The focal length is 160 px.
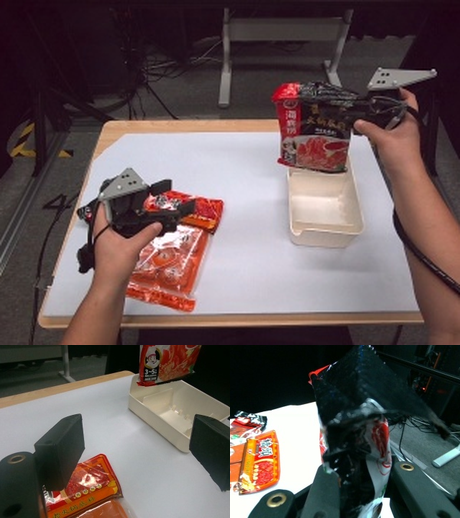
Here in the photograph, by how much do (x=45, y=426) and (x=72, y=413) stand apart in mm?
76

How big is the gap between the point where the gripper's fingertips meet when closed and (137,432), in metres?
0.278

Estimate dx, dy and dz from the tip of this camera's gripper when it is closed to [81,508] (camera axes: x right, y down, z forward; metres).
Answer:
(-0.060, 0.112, 0.116)

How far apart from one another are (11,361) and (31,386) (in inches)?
10.57

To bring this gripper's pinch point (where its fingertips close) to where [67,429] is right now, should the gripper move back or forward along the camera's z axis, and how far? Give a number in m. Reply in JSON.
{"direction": "back", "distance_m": 0.024}

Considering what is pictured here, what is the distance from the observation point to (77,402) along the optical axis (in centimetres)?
44.0

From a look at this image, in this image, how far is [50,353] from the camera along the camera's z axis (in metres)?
1.628

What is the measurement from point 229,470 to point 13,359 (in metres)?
1.849

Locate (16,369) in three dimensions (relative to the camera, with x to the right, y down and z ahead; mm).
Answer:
(-1137, -719, 1893)

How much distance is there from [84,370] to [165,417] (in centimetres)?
195.6

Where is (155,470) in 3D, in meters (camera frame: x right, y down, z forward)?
(0.081, 0.077, 0.306)

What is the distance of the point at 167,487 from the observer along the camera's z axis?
0.280 metres

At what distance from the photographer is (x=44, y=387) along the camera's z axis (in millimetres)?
1683

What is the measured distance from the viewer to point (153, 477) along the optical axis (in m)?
0.292

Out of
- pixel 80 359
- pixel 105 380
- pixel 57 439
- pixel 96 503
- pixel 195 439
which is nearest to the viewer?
pixel 57 439

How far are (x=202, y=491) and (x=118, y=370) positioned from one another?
1.464 m

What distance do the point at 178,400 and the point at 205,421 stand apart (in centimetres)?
39.5

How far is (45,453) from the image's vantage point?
0.071 metres

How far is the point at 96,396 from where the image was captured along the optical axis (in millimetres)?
481

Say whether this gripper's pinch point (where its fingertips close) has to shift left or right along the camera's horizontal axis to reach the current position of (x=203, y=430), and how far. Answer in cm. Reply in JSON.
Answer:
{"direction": "right", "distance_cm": 3.9}

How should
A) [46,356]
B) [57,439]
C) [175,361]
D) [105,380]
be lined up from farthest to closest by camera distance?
[46,356], [105,380], [175,361], [57,439]

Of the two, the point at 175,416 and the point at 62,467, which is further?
the point at 175,416

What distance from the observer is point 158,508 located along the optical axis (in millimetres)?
251

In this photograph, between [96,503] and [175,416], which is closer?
[96,503]

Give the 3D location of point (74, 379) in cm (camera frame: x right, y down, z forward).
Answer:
(-47.6, -61.7, 189.0)

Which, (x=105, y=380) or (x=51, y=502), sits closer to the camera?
(x=51, y=502)

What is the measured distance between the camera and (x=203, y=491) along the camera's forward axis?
0.930 feet
